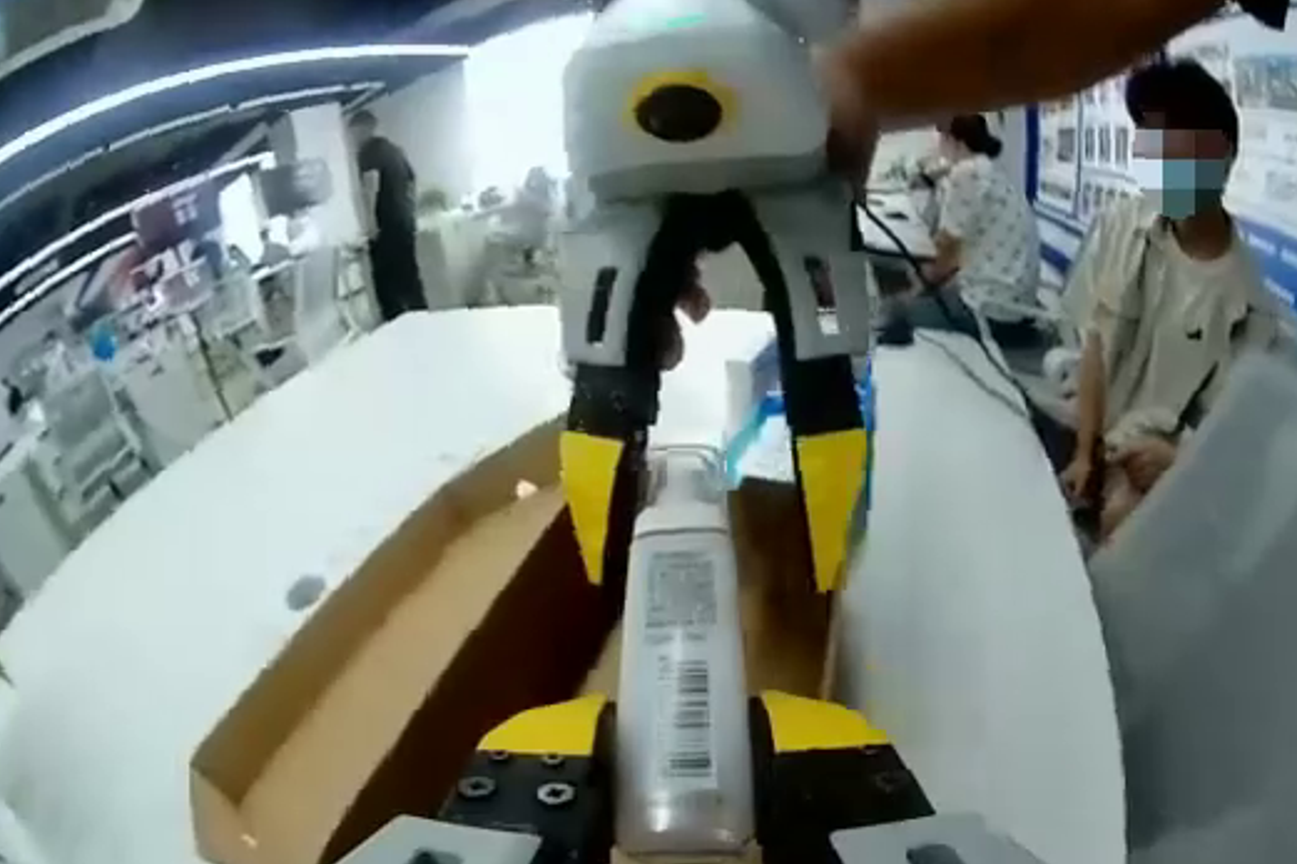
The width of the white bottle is 0.03 metres.
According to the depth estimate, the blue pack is 0.51 metres from the camera.
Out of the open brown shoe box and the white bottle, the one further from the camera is the open brown shoe box.
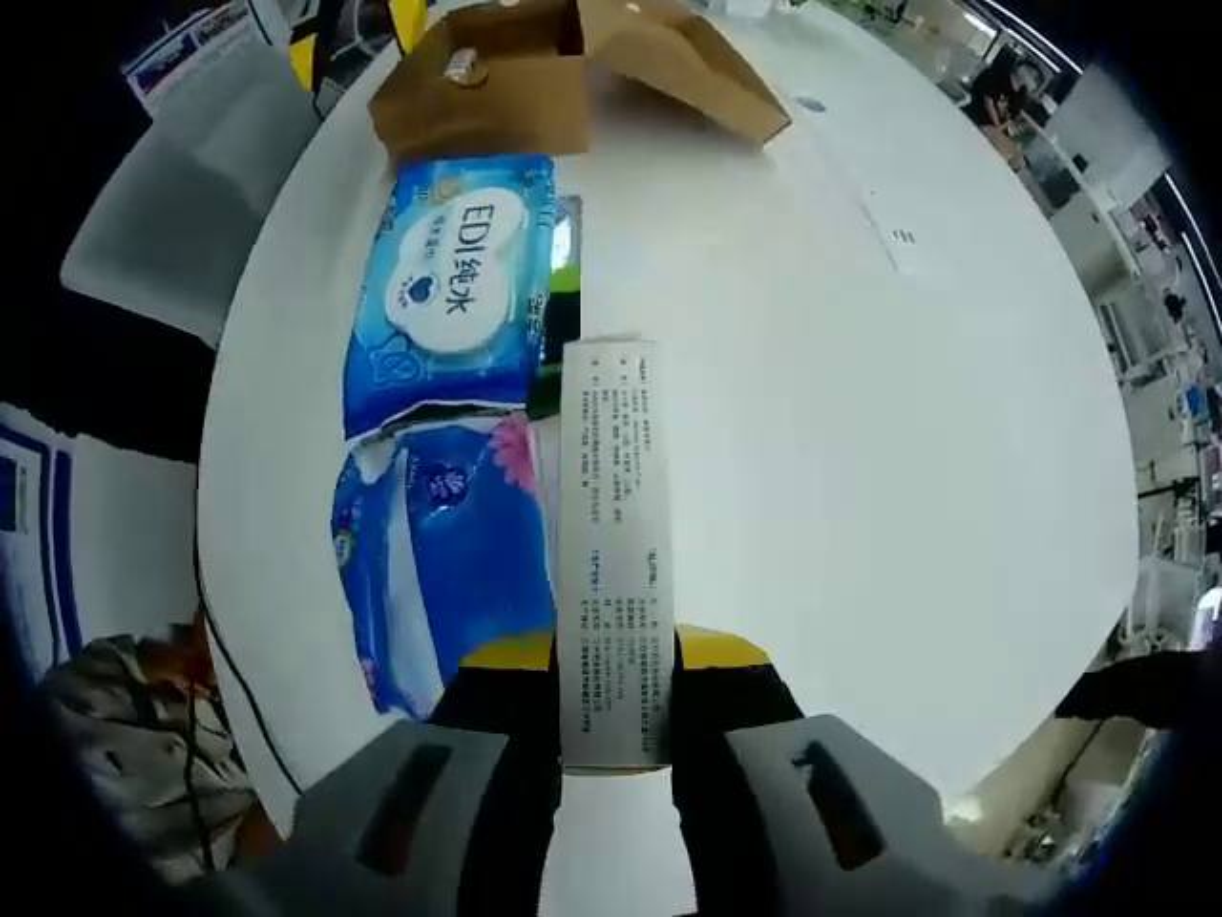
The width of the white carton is 0.03 metres.
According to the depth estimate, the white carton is 0.09 metres from the camera.
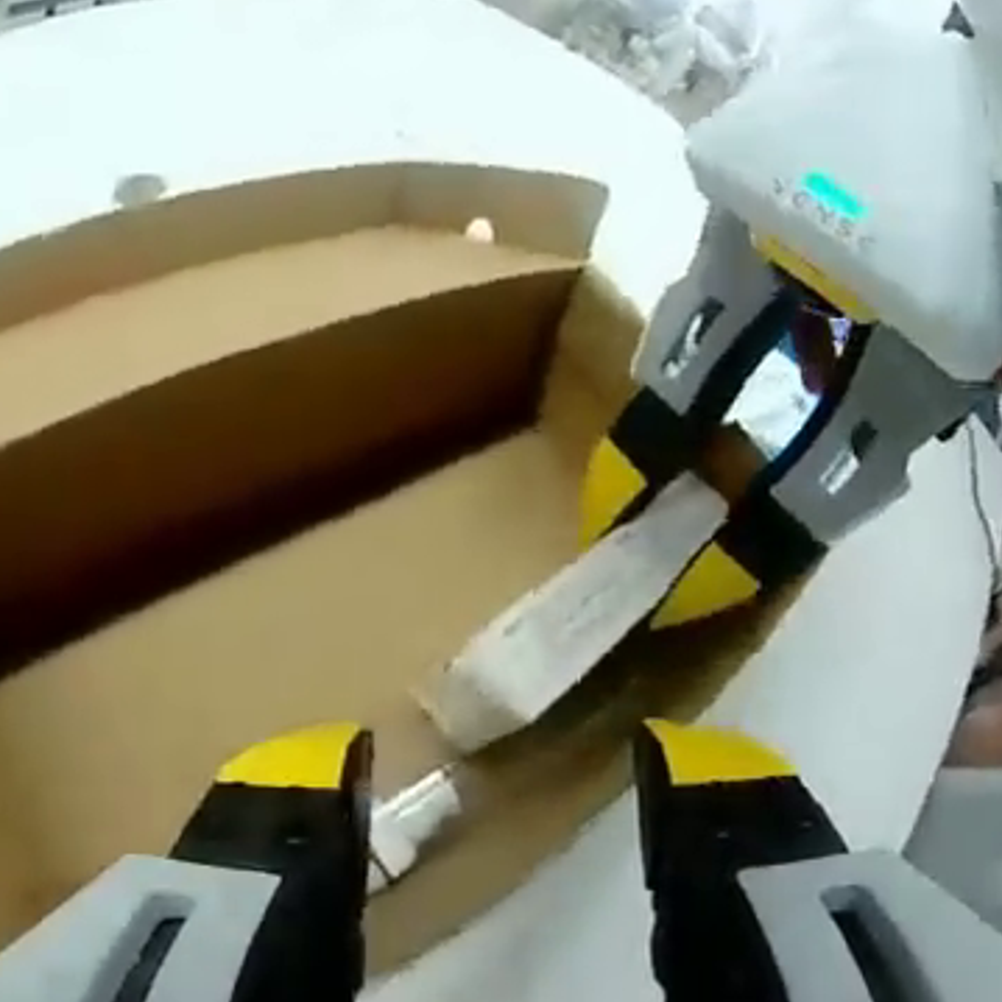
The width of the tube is 0.03 metres.
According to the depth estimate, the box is 0.16 metres from the camera.
